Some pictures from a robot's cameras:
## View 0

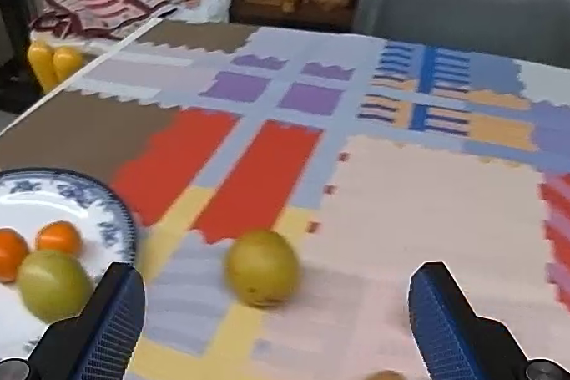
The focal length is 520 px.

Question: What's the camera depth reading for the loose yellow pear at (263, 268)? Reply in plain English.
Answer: Looks like 11.8 in.

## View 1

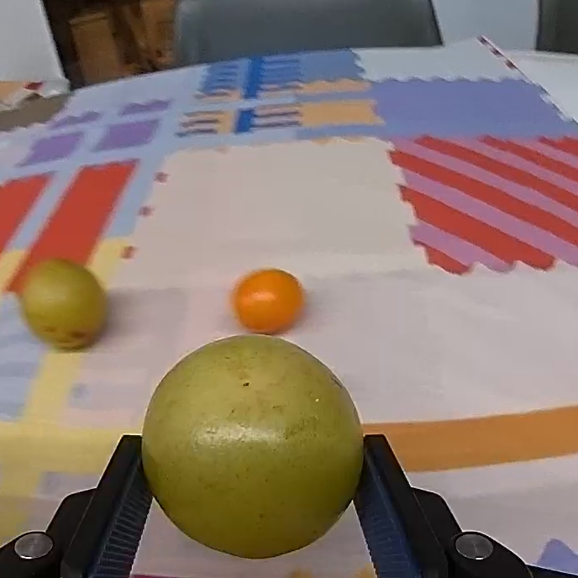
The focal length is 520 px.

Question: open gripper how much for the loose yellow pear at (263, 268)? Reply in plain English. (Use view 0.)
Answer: I'd put it at 1.8 in.

